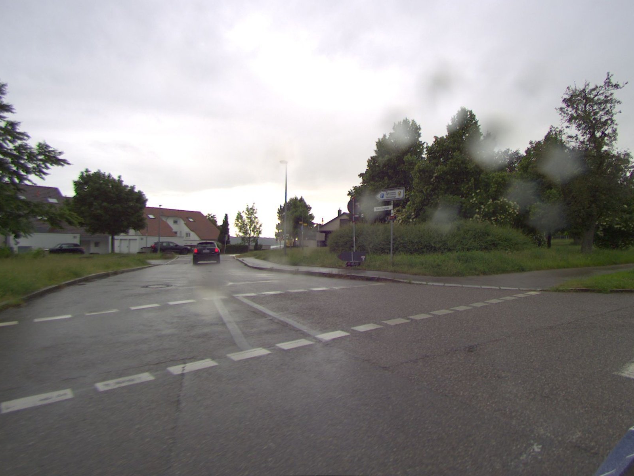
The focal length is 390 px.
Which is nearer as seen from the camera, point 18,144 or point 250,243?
point 18,144

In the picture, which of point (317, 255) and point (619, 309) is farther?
point (317, 255)

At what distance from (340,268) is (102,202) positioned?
27.7 m

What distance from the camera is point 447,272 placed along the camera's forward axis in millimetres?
13326

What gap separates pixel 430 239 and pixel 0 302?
15.1 meters

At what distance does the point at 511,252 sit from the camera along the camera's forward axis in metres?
16.0

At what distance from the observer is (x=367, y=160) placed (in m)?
33.9

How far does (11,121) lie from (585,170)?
26608mm

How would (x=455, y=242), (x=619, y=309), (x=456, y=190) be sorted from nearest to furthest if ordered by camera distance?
(x=619, y=309) < (x=455, y=242) < (x=456, y=190)

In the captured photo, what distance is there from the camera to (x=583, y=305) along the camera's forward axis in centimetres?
819

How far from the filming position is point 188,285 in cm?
963

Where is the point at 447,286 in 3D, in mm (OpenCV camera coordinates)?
(3626, 1290, 10775)

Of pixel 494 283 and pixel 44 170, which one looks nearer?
pixel 494 283

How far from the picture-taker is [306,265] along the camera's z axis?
1604 centimetres

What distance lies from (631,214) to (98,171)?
41.5m

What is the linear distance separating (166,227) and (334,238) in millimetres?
59642

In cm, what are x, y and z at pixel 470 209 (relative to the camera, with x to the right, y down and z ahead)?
(908, -161, 2305)

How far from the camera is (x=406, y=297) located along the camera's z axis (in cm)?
873

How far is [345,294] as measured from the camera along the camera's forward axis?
8905mm

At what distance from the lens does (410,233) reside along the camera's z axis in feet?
61.0

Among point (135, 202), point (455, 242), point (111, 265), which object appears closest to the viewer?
point (111, 265)

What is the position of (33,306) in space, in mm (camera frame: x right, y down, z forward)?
(-5872, 1358, 8322)

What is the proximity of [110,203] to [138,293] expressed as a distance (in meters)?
34.0
